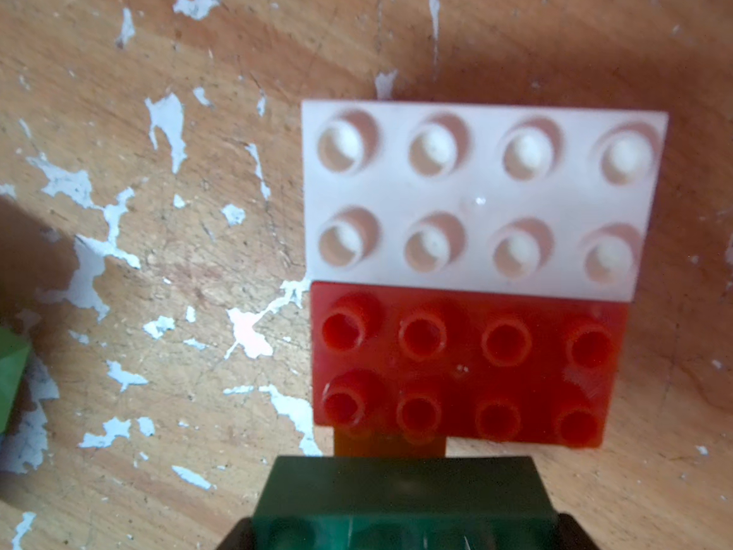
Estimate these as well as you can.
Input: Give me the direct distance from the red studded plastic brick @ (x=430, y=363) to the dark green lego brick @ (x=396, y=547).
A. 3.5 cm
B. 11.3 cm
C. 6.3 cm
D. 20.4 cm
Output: A.
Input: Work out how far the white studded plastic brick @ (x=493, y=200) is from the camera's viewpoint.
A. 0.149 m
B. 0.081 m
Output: B.
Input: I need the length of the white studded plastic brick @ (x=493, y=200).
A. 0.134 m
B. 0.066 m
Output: B.
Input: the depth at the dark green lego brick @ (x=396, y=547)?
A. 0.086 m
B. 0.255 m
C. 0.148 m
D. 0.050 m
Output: A.
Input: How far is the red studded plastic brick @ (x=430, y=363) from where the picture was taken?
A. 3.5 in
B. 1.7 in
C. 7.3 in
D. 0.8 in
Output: A.
